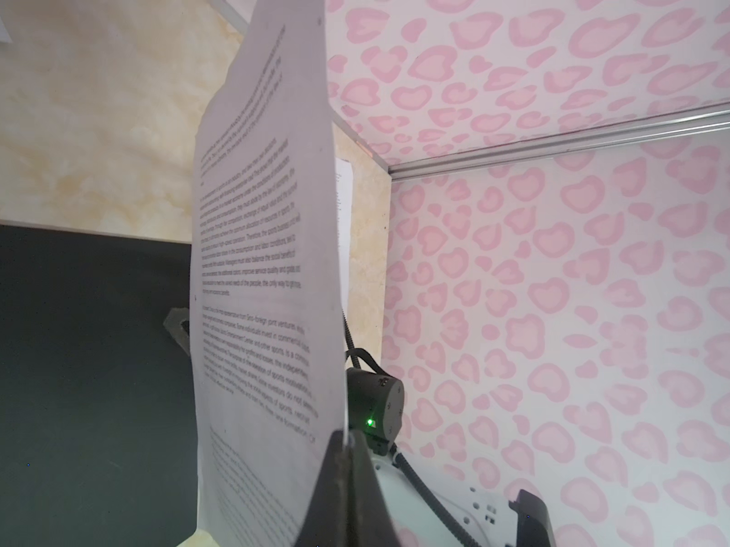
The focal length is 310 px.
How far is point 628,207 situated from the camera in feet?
2.025

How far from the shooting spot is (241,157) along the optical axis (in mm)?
127

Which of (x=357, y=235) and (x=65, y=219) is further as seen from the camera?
(x=357, y=235)

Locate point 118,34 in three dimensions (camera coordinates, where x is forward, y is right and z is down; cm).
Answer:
(26.7, -22.5, -20.4)

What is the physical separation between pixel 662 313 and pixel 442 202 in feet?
1.515

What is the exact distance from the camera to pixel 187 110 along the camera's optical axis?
0.324 metres

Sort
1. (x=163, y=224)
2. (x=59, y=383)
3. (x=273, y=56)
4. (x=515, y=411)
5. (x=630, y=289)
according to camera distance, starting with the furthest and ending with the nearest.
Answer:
(x=515, y=411) → (x=630, y=289) → (x=163, y=224) → (x=59, y=383) → (x=273, y=56)

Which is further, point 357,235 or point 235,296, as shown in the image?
point 357,235

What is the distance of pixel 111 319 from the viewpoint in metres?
0.263

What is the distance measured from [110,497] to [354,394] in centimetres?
23.7

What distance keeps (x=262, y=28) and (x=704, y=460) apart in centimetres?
81.9

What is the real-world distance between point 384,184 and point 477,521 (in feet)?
2.086

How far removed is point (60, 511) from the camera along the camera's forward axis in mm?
235

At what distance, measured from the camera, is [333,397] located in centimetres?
8.9

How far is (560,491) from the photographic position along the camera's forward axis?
2.051 ft

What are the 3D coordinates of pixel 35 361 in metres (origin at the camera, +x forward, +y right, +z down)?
(0.220, -0.252, 0.063)

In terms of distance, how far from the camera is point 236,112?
128 mm
